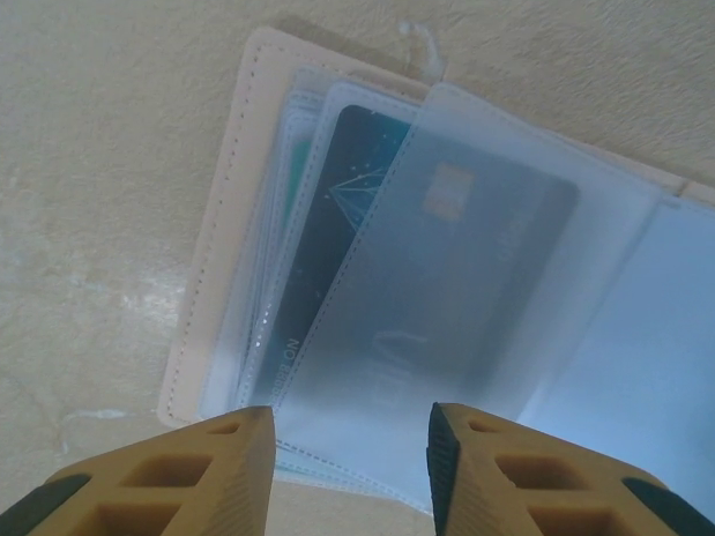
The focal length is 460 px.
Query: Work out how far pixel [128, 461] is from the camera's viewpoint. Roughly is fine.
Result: 7 cm
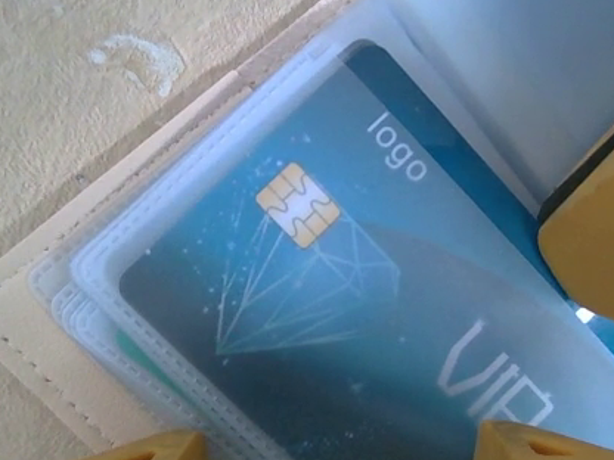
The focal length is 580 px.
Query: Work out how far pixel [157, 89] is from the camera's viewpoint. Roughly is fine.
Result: 10 cm
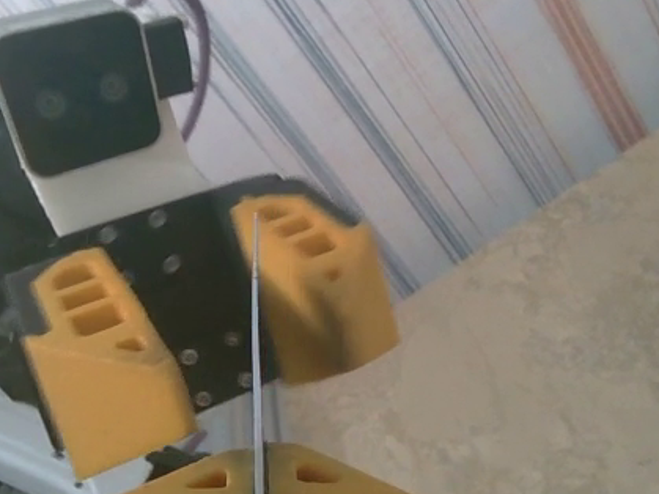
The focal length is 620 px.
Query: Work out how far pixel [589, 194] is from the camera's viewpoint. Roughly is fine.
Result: 65 cm
